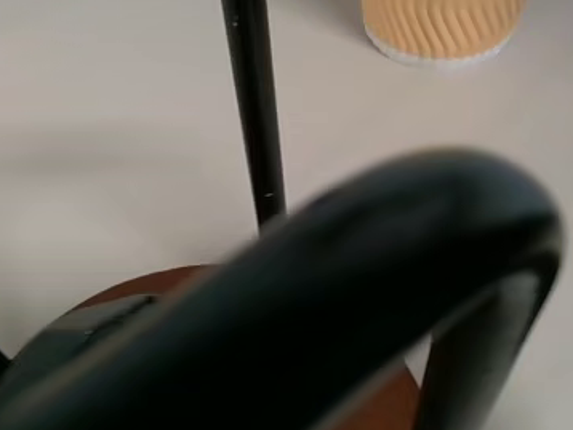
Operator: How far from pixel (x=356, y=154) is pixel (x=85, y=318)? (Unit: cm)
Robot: 13.4 cm
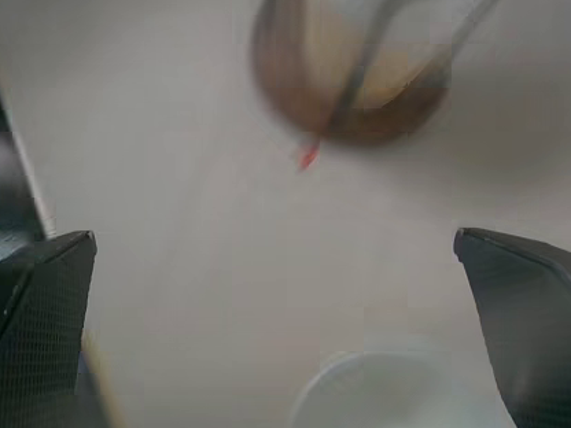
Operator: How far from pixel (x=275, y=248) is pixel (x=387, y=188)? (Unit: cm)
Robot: 6.7 cm
